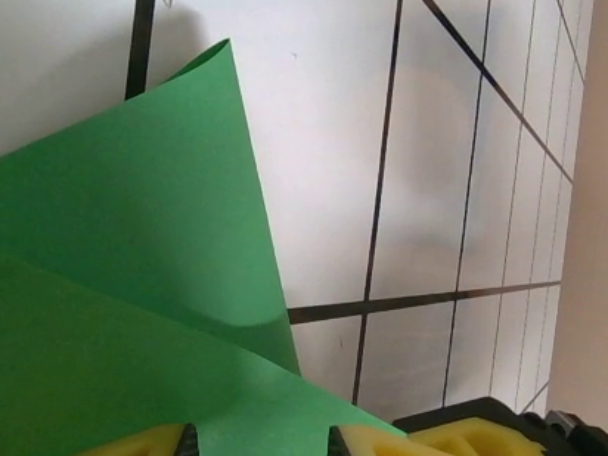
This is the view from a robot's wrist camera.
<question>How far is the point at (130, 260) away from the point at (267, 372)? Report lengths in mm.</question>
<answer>Approximately 35 mm</answer>
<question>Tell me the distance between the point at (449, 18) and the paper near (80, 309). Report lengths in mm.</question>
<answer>Approximately 183 mm</answer>
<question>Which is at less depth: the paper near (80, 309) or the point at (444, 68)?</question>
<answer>The paper near (80, 309)</answer>
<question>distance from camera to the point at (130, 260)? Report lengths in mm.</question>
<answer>Approximately 87 mm</answer>
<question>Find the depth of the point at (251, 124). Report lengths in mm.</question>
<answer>Approximately 115 mm</answer>
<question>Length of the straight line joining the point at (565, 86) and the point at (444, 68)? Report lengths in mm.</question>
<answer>Approximately 328 mm</answer>
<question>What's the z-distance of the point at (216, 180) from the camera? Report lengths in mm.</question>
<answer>Approximately 103 mm</answer>
